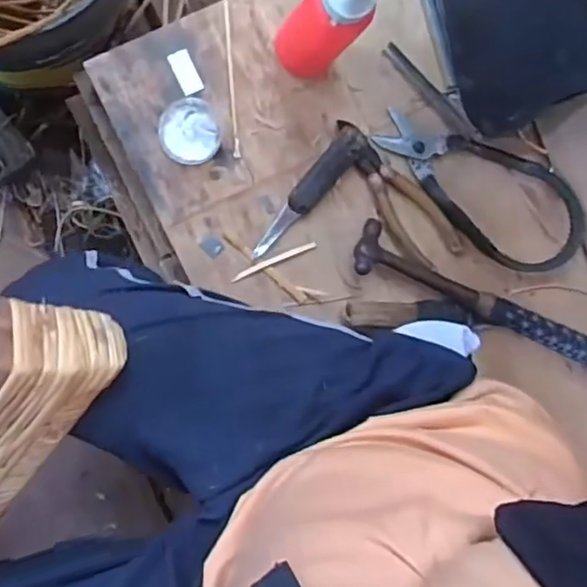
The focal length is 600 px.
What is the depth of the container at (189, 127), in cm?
54.2
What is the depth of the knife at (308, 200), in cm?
55.3
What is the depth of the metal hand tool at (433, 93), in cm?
57.1
